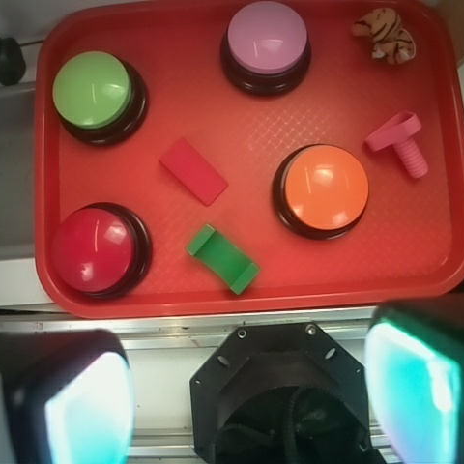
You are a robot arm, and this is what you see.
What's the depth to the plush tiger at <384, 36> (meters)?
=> roughly 0.28 meters
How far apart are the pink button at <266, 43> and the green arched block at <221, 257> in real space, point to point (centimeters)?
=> roughly 20 centimeters
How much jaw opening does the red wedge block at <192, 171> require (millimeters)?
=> roughly 32 millimeters
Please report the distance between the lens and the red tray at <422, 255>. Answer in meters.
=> roughly 0.30 meters
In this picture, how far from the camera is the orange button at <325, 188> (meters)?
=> roughly 0.27 meters
